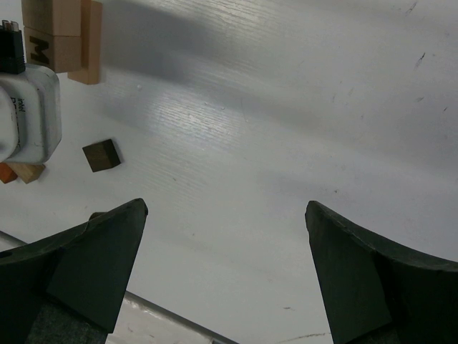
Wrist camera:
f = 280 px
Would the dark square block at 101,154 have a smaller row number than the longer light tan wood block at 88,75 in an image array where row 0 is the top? no
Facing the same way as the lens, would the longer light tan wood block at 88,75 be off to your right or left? left
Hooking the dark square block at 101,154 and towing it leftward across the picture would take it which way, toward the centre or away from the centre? away from the centre
